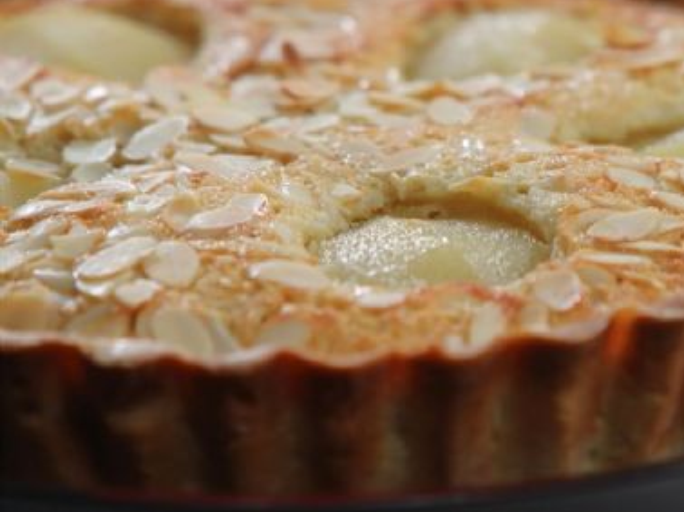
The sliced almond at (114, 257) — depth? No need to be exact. Roughly 476mm.
